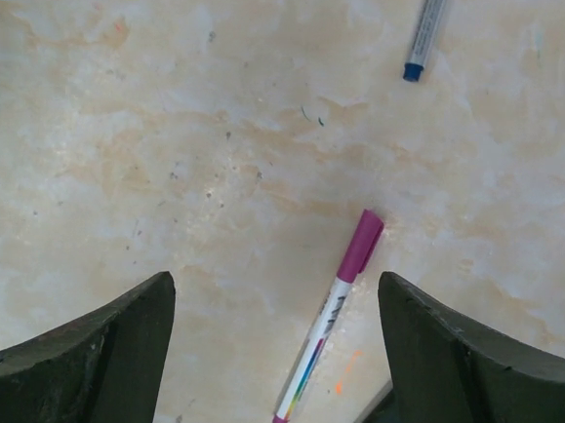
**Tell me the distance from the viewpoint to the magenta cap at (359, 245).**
23.8 cm.

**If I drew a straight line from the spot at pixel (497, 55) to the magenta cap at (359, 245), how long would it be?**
12.8 cm.

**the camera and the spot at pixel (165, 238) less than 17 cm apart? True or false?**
False.

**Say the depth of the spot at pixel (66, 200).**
26.1 cm.

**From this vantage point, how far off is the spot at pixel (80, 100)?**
25.5 cm.

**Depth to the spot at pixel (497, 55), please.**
22.9 cm.

